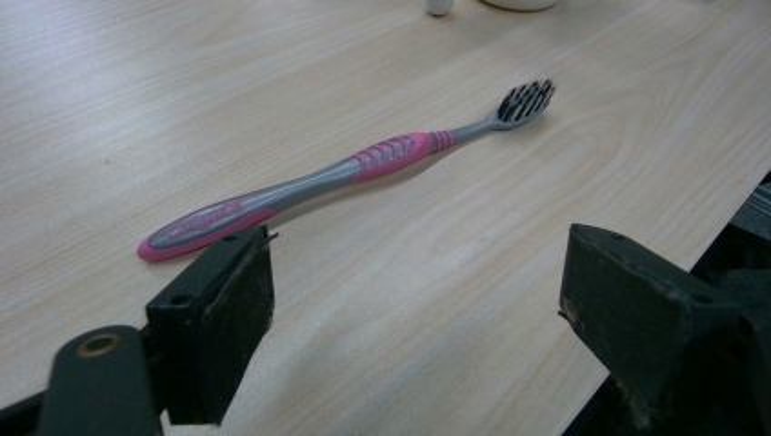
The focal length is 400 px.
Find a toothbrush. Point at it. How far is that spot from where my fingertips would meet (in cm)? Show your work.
Where the fingertips would meet: pixel (419, 244), depth ≈ 11.4 cm
Toothbrush: pixel (346, 173), depth ≈ 15.8 cm
Forward = object depth - fingertip depth = 15.8 - 11.4 = 4.4 cm
Right of the fingertips ≈ -2.5 cm
Down from the fingertips ≈ -2.5 cm
Distance = sqrt(forward^2 + right^2 + down^2) = sqrt(4.4^2 + (-2.5)^2 + (-2.5)^2) = 5.6 cm
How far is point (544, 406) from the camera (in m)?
0.118
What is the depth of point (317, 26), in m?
0.231
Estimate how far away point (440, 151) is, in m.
0.175
